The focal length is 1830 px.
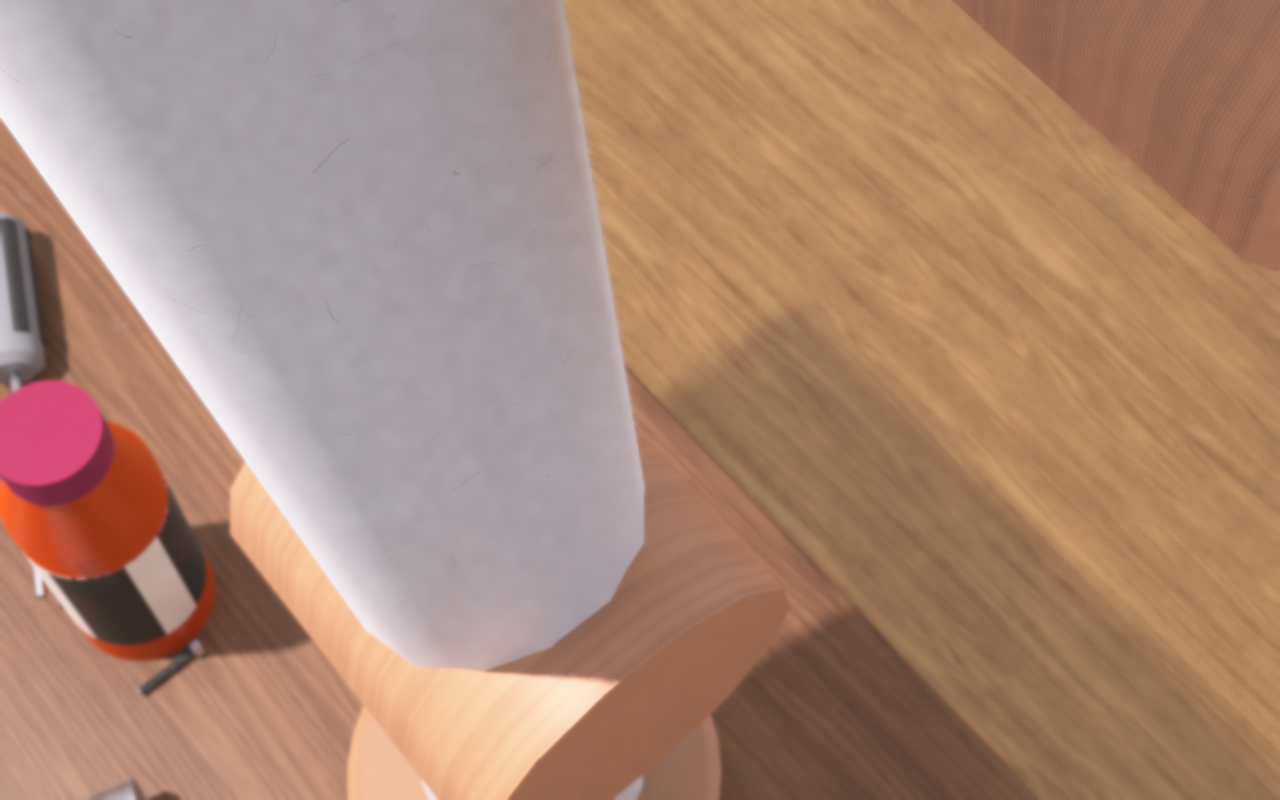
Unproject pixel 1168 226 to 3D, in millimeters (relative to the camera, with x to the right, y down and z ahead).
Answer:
(494, -162, 1705)

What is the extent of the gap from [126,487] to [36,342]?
0.13m

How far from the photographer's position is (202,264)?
0.19 meters

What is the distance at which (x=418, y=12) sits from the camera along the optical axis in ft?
0.54

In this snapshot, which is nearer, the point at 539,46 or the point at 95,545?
the point at 539,46

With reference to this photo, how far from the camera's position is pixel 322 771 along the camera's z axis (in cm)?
54.9

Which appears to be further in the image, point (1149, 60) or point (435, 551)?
point (435, 551)

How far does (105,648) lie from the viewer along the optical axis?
559 mm

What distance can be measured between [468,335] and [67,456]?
0.28 m

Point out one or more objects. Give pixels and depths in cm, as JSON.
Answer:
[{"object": "screwdriver", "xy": [19, 318], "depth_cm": 59.5}]

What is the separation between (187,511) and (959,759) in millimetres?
255

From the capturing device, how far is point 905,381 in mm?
1627

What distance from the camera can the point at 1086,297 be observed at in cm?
166.9

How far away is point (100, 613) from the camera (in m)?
0.53

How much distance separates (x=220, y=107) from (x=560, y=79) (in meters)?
0.05

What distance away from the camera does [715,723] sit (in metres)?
0.56

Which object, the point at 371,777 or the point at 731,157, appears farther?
the point at 731,157

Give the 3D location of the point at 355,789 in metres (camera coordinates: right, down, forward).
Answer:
(-0.080, 0.109, 0.513)
